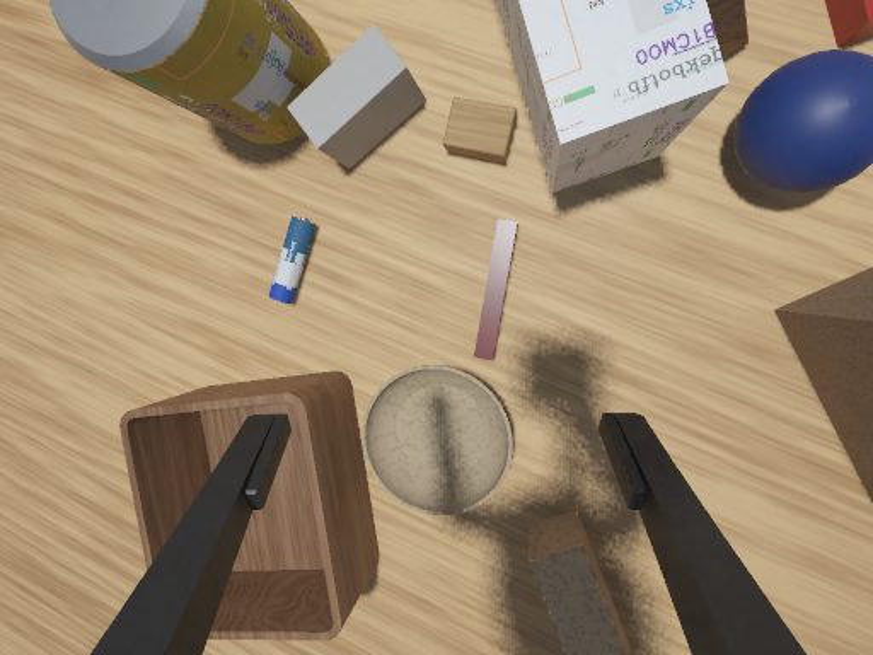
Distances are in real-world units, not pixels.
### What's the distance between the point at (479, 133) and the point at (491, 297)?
0.085 meters

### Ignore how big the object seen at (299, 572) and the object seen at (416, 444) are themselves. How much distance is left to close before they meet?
0.011 meters

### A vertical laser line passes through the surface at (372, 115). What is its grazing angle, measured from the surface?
0 deg

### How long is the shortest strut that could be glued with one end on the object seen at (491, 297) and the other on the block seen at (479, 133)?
0.031 meters

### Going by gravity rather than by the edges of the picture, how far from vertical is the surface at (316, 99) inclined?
90 deg

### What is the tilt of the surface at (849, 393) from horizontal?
90 deg

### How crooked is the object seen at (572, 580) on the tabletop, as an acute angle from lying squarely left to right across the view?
68 deg

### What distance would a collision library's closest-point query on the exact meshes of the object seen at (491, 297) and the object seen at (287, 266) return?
0.105 meters

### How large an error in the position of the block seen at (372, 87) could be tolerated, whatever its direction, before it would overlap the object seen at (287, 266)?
0.037 meters

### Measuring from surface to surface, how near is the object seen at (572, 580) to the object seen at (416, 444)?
0.032 meters

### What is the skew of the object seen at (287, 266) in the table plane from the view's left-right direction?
70 deg

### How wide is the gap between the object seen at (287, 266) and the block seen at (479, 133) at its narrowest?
0.087 meters

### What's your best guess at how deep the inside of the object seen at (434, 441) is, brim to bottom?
0.019 meters

